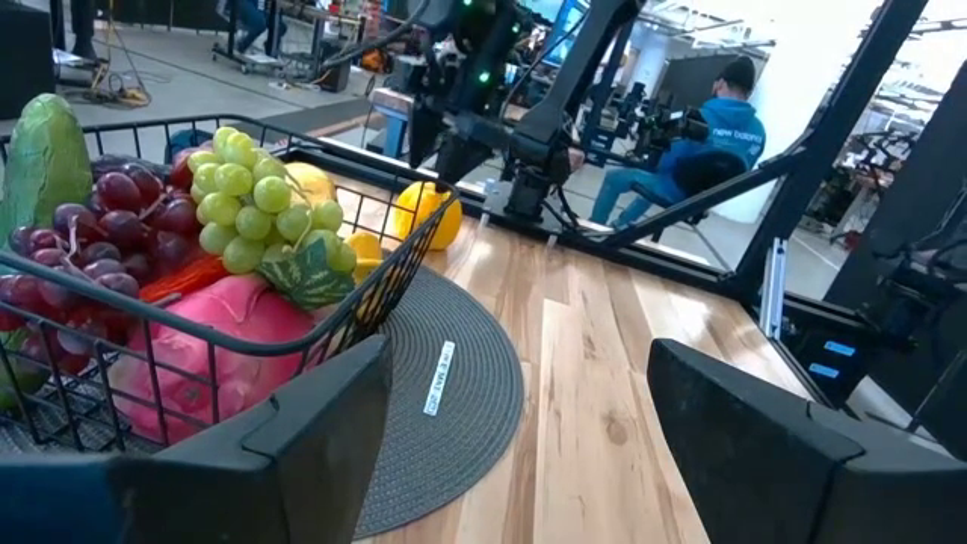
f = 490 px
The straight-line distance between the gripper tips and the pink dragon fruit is 194 millimeters.
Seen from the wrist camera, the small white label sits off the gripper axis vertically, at 157 millimeters down.
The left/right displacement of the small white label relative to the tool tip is 50 millimeters to the left.
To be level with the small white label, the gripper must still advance 219 millimeters.
